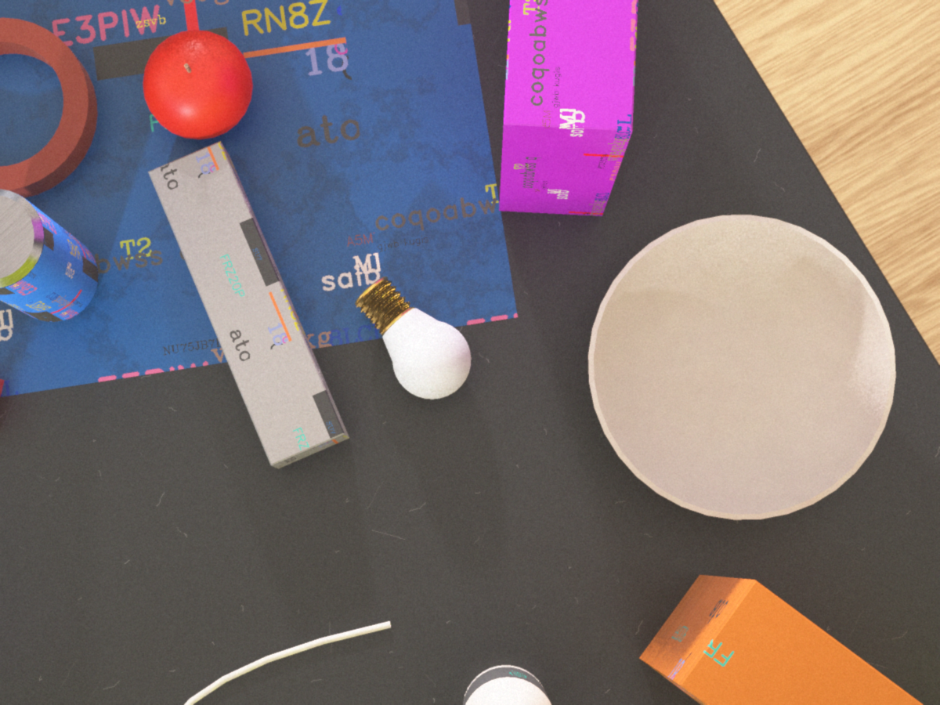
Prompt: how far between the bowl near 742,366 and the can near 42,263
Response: That's roughly 405 mm.

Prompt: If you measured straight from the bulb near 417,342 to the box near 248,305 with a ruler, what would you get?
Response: I get 100 mm.

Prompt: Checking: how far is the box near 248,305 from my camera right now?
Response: Roughly 966 mm from the viewpoint.

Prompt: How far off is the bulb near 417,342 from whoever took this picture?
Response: Close to 956 mm.

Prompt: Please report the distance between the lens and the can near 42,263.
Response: Roughly 884 mm.

